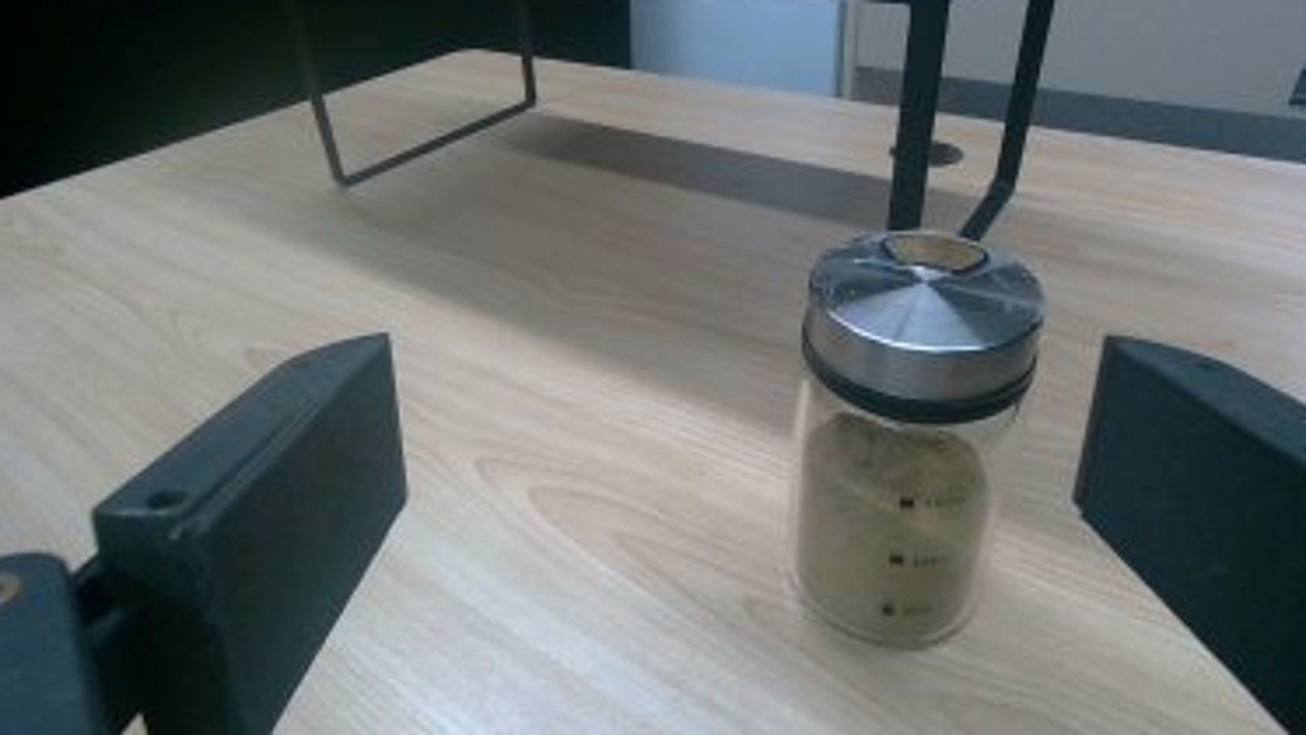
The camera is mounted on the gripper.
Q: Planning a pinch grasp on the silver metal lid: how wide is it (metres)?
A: 0.060 metres.
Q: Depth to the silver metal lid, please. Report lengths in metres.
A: 0.203 metres.
